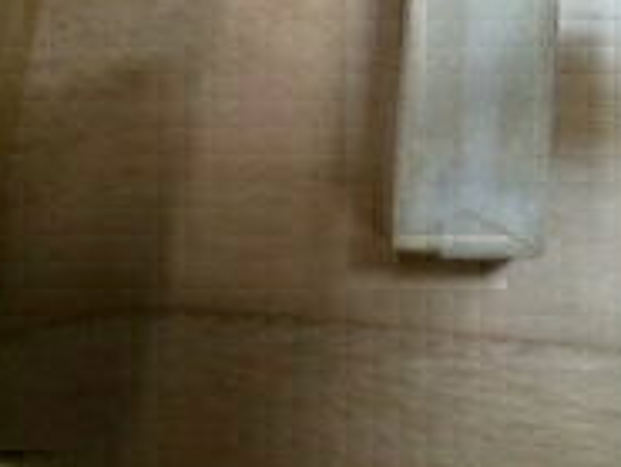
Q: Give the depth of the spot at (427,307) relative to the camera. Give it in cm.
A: 24.7 centimeters
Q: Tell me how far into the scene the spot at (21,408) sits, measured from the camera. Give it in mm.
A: 250 millimeters
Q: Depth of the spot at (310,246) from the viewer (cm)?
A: 24.9 centimeters
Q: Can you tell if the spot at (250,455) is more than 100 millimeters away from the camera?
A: Yes
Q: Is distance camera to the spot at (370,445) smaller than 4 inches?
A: No
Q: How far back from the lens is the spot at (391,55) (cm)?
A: 24.9 centimeters
